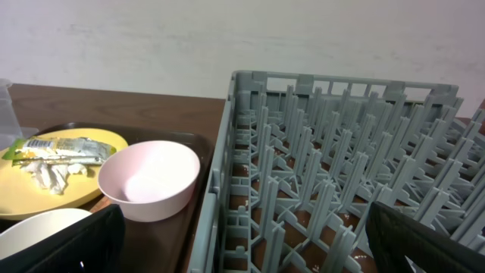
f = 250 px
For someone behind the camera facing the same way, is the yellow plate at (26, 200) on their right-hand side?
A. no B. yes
A.

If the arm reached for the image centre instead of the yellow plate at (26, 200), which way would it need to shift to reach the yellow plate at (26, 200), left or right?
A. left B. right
A.

